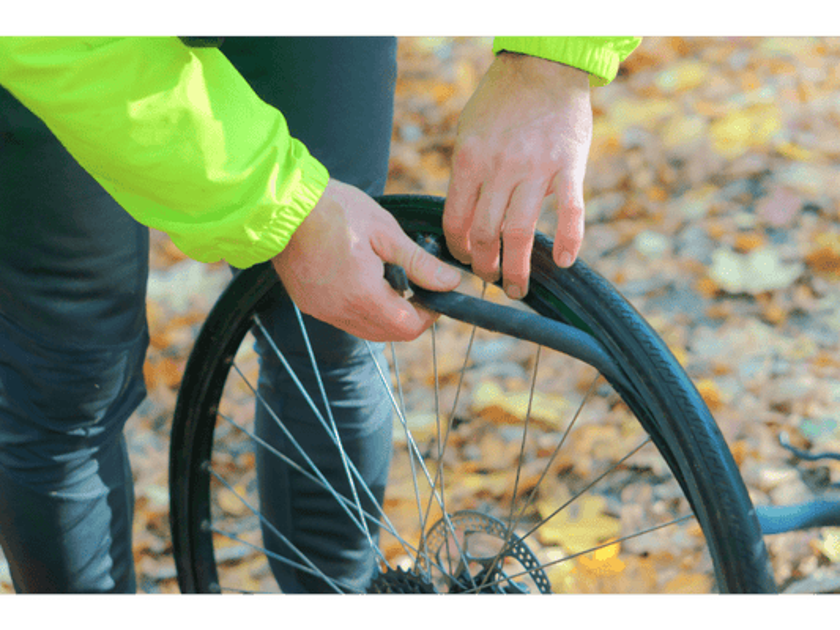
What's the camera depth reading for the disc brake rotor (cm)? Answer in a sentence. I'd say 109.1 cm.
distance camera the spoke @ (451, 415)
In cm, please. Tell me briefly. Estimated at 123.3 cm.
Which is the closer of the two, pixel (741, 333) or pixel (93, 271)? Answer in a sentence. Pixel (93, 271) is nearer the lens.
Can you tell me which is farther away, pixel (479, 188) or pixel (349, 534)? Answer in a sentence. Pixel (349, 534) is further away.
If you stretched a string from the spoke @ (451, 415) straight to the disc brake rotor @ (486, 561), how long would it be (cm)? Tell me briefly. Just about 18.7 cm.
